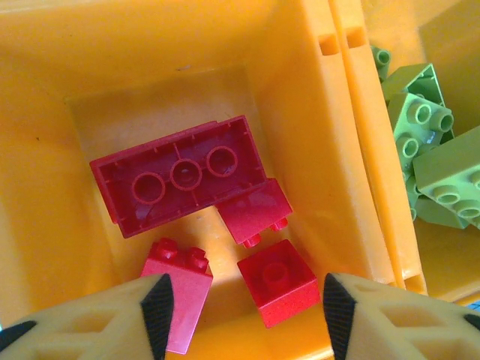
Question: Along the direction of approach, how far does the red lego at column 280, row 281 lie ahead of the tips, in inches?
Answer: Around 1.5 in

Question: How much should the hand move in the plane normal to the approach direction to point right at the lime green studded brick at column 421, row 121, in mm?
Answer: 82 mm right / 37 mm up

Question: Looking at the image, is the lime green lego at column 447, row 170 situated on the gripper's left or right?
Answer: Right

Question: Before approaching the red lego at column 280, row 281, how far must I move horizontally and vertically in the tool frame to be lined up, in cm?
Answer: 1.7 cm right / 3.7 cm down

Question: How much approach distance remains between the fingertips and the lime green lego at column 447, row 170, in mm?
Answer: Around 44 mm

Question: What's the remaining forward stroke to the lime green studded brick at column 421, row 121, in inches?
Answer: Around 2.6 in

